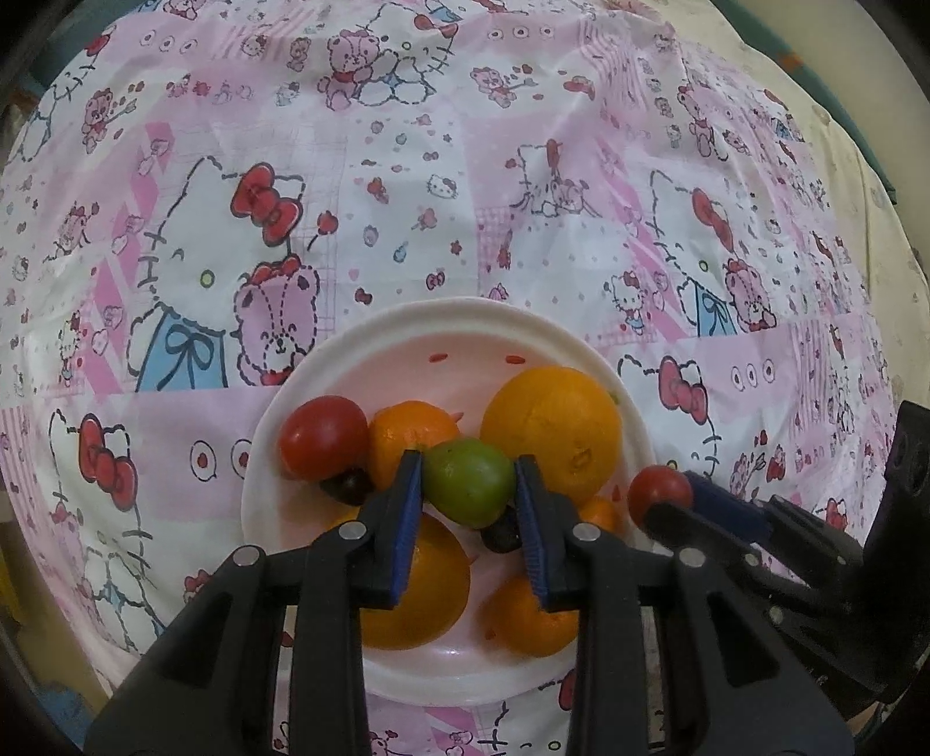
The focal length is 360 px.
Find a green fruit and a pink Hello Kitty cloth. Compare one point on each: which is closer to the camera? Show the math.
Green fruit: pixel (469, 481), depth ≈ 10.5 cm
Pink Hello Kitty cloth: pixel (231, 182), depth ≈ 14.6 cm
Comparison: 10.5 < 14.6
Closer: green fruit
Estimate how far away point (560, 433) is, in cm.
12.8
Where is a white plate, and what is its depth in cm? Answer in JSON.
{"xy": [443, 353], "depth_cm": 16.5}
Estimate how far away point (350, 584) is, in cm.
6.3
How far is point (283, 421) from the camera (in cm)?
13.1
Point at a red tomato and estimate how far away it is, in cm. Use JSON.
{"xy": [324, 437], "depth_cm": 12.2}
